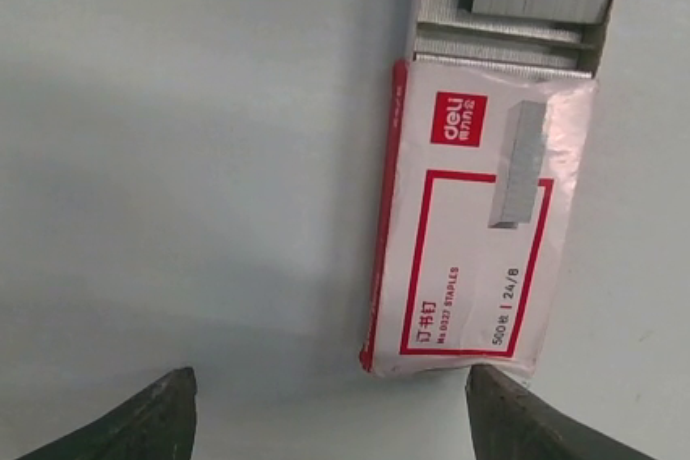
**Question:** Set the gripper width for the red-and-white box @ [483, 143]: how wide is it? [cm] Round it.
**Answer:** 4

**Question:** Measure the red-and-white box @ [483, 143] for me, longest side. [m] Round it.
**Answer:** 0.06

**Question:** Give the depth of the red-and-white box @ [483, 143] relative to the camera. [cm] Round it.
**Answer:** 12

